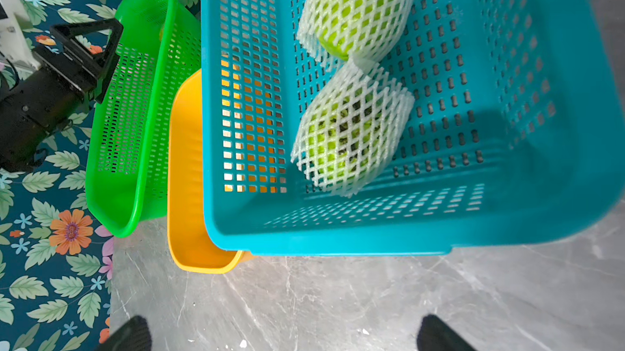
Report the depth value at the blue basket seen at (524,128).
around 16.3 centimeters
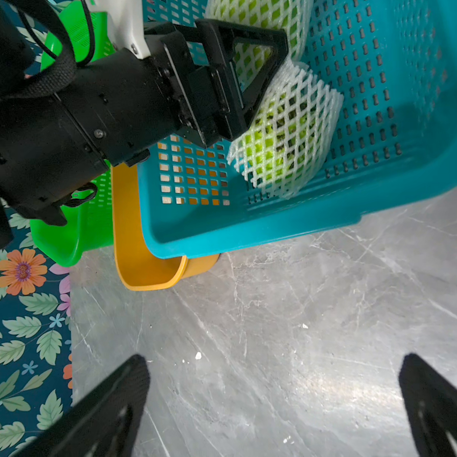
Report the depth value at the blue basket seen at (401,107).
around 20.9 centimeters
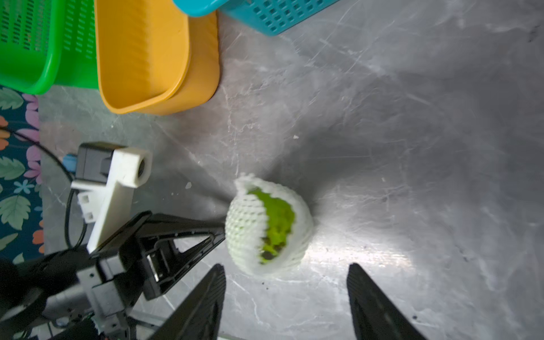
Report the depth value at the blue basket seen at (271,16).
around 18.8 centimeters
